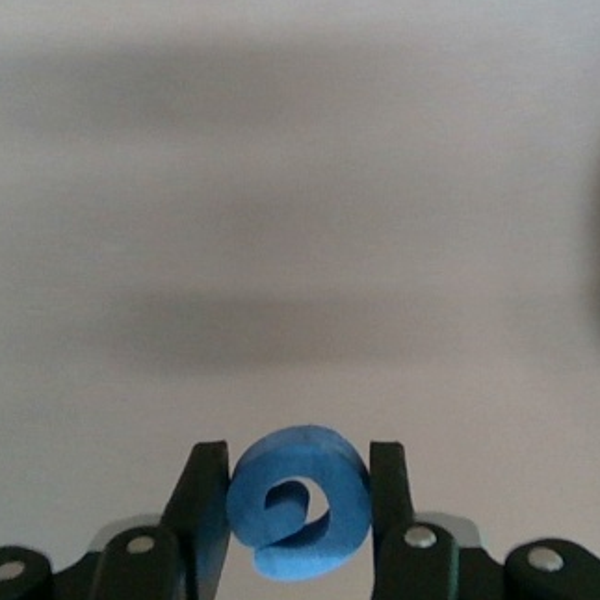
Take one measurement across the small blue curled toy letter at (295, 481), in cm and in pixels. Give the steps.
Actual span ≈ 3.3 cm
Edges: (288, 429), (309, 578)
Span in pixels = √((309 - 288)² + (578 - 429)²) = 150 px
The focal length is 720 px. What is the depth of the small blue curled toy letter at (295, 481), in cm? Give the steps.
Distance from the camera = focal length · actual span / span in pixels = 720 · 3.3 / 150 = 15.8 cm
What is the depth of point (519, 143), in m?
0.247
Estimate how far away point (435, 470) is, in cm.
28.6
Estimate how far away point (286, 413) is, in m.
0.282
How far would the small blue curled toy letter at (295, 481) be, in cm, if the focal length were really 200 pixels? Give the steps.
Distance from the camera = focal length · actual span / span in pixels = 200 · 3.3 / 150 = 4.4 cm
